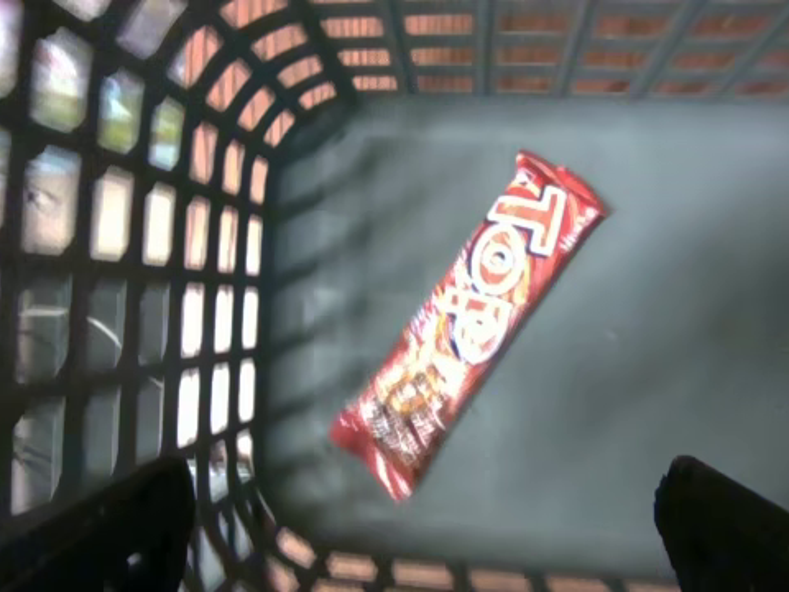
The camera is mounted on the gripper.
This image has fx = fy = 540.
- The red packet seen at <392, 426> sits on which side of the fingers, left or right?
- left
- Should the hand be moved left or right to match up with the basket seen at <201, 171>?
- left
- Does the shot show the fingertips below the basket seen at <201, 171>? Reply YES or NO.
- YES
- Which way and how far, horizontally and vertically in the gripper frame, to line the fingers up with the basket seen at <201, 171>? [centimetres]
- left 8.8 centimeters and up 2.3 centimeters
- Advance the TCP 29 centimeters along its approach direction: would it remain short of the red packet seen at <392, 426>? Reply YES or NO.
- NO
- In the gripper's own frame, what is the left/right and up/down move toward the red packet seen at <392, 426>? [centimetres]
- left 1.5 centimeters and down 10.0 centimeters
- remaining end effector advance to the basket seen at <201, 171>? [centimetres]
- approximately 14.2 centimeters
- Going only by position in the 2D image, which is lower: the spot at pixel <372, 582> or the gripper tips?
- the spot at pixel <372, 582>
